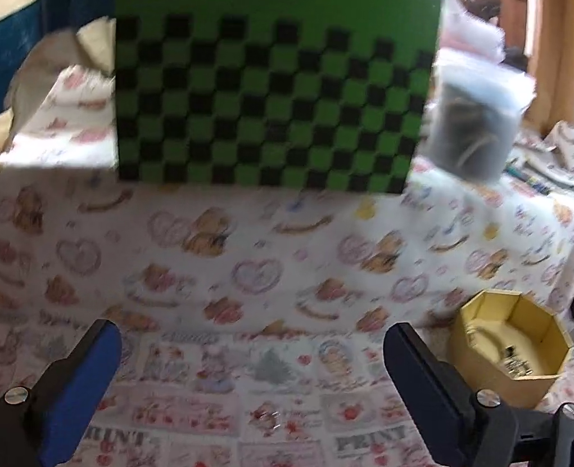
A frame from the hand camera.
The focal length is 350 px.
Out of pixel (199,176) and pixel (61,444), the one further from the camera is pixel (199,176).
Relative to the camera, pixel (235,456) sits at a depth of 18cm.
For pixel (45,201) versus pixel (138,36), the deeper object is pixel (45,201).
